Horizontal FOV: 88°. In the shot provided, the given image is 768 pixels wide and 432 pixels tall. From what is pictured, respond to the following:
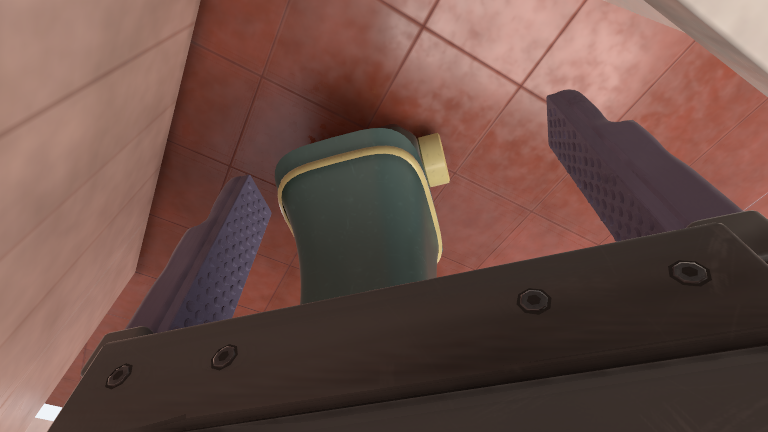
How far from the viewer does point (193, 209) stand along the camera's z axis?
50.49 inches

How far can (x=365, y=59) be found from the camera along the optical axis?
1.00 meters

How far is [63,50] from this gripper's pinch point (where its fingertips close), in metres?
0.58

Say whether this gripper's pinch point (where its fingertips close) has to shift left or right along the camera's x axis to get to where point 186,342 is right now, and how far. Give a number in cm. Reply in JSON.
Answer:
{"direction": "left", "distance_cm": 4.0}

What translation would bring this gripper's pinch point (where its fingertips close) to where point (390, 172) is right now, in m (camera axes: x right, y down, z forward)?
(0.010, -0.072, 0.703)

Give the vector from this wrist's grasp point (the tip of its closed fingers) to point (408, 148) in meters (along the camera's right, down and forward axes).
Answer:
(0.049, -0.125, 0.715)

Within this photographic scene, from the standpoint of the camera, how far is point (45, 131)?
54.9 cm

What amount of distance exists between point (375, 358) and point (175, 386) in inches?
1.33

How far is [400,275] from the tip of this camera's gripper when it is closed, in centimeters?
62.9

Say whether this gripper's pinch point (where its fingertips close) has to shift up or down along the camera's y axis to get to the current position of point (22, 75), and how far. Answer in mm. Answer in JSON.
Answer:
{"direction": "up", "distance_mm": 140}

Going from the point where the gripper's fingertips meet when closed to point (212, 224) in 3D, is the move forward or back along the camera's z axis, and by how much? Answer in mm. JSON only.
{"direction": "back", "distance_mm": 22}

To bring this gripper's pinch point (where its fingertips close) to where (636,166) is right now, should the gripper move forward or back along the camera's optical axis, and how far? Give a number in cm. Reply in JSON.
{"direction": "back", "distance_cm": 5.8}

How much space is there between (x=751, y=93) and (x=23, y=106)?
5.024 ft

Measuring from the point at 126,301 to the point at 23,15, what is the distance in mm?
1393

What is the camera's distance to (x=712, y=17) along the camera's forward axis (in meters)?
0.13

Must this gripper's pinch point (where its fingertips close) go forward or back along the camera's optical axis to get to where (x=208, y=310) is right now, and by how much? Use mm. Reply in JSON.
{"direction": "back", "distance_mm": 40}

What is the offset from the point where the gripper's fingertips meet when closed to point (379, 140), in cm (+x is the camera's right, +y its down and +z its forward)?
(-1.4, -14.0, 70.1)

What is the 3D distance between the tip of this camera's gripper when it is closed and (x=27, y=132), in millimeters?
591

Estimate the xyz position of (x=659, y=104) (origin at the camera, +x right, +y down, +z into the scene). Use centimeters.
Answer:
(74.0, -30.0, 107.4)

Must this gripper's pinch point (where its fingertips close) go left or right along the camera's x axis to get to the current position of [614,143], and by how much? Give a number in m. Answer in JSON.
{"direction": "right", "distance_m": 0.055}
